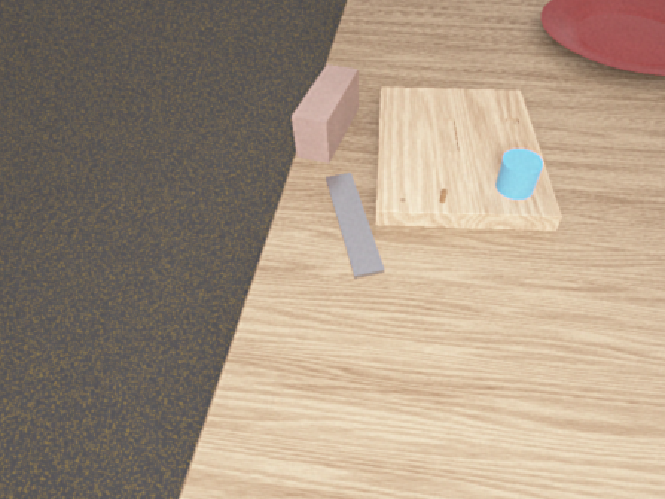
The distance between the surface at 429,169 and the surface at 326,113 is 10.9cm.
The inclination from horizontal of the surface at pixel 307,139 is 90°.
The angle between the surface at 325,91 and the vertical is 90°.
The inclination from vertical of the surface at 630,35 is 90°.
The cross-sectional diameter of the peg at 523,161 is 3.3cm.
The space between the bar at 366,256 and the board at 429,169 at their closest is 0.6cm.
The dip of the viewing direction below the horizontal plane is 51°.
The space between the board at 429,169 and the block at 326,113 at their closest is 2.4cm.
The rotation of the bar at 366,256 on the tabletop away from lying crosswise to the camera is 78°.
